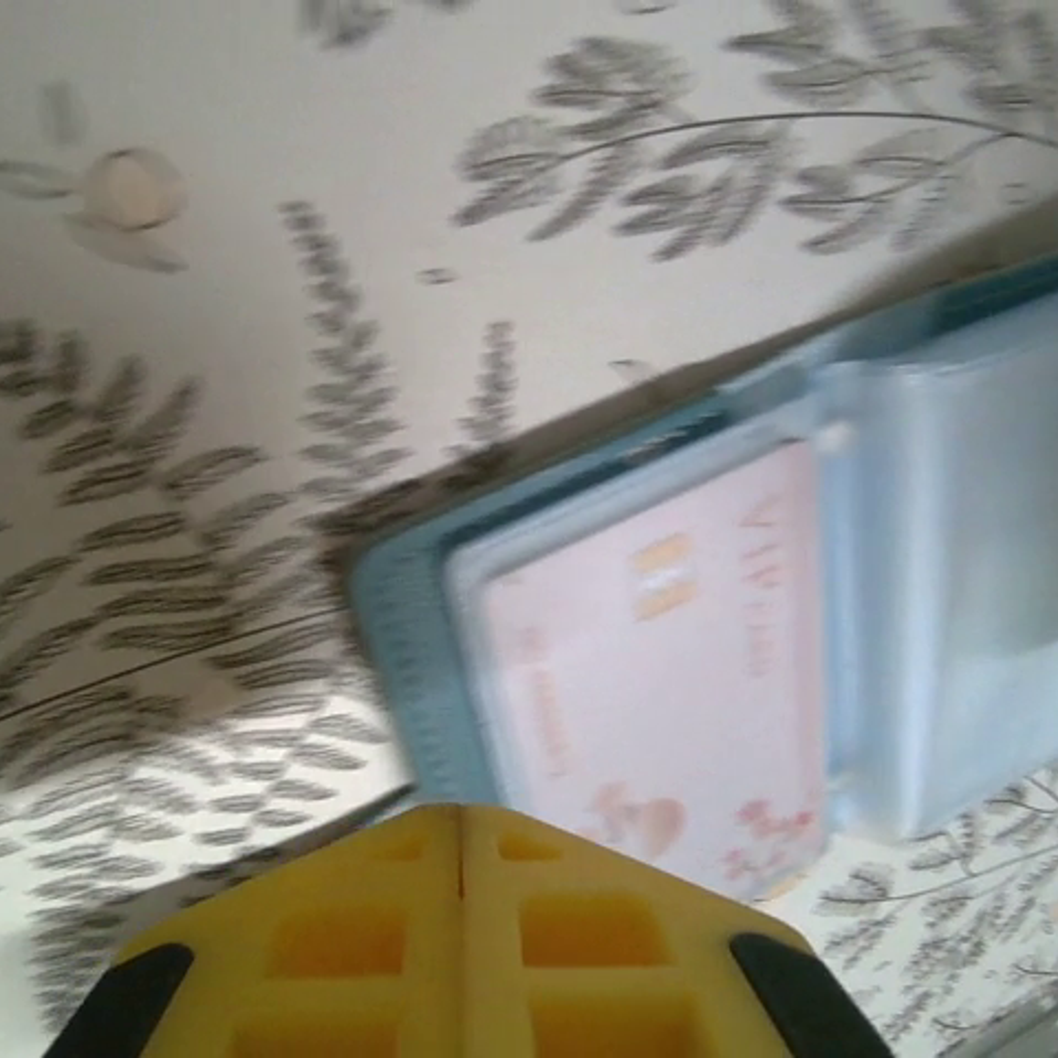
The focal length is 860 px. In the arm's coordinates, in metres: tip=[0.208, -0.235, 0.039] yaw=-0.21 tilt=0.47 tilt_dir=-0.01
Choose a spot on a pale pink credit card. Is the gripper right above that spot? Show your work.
Pale pink credit card: pixel (653, 721)
Where the gripper would land: (368, 719)
Offset right in the picture ≈ 0.043 m
Offset up in the picture ≈ -0.008 m
Picture right, in the arm's axes = (cos(yaw), sin(yaw)) = (cos(-0.21), sin(-0.21)) = (0.978, -0.208)
Picture up, in the arm's axes = (-sin(yaw), cos(yaw)) = (0.208, 0.978)
Move = offset right × picture right + offset up × picture up = 0.043 × (0.978, -0.208) + (-0.008) × (0.208, 0.978) = (0.040, -0.017) m
Target = tip + move = (0.208, -0.235) + (0.040, -0.017) = (0.248, -0.252) m
Length of the move = √(0.040² + (-0.017)²) = 0.043 m
Lined up (within 0.02 m)? 0.043 ≥ 0.02, so no
